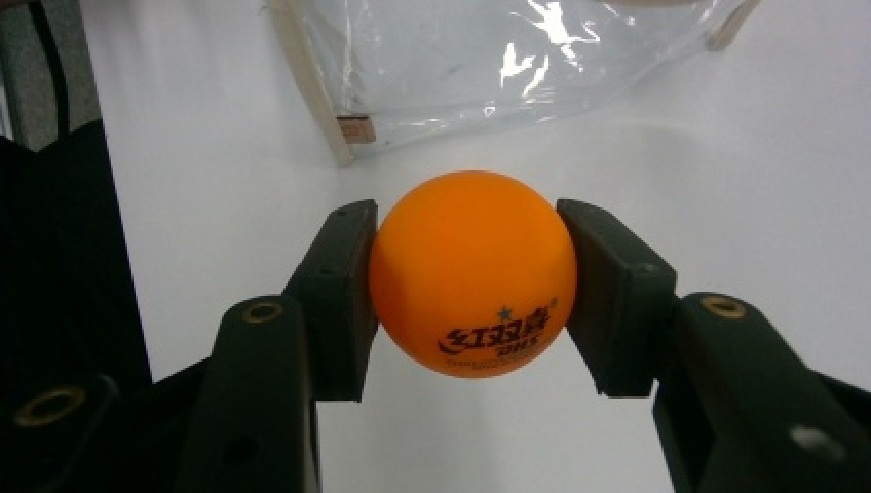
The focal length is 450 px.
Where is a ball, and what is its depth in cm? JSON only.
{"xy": [473, 272], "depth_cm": 8.2}
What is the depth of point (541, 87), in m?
0.28
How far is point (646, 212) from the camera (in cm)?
26.8
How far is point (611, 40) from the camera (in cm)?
27.3
